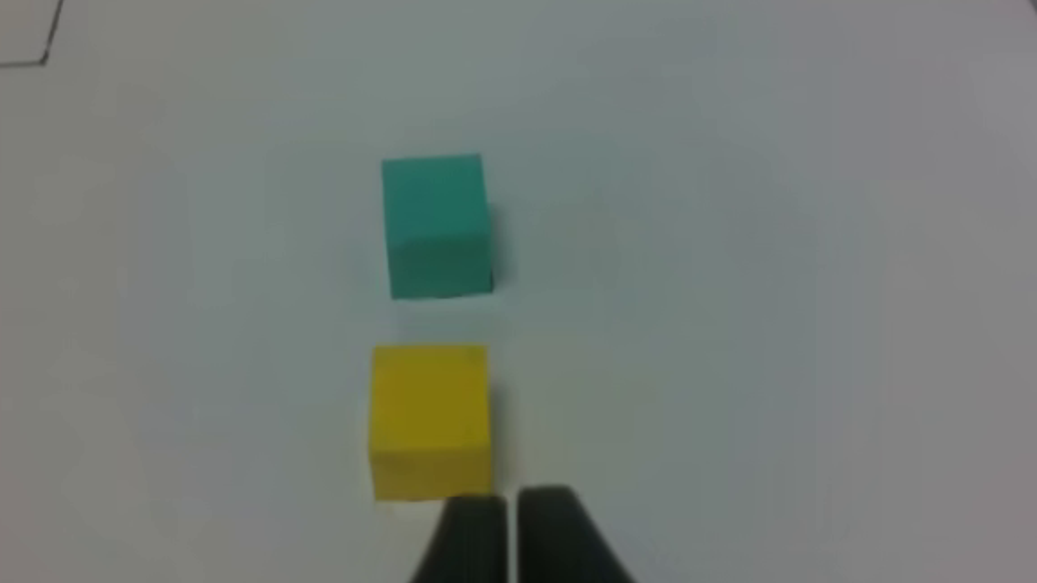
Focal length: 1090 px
**If I'm looking through this camera, how far away is the yellow cube @ (430,418) (cm)? Tell me briefly.**
Depth: 36 cm.

**Looking at the picture, what's the actual width of the teal cube @ (435,224) (cm)? Tell me briefly.**
Around 4 cm across.

**Work out how far the teal cube @ (435,224) is from the camera's viewpoint. Report lengths in cm. Answer in a sentence.**
That's 41 cm.

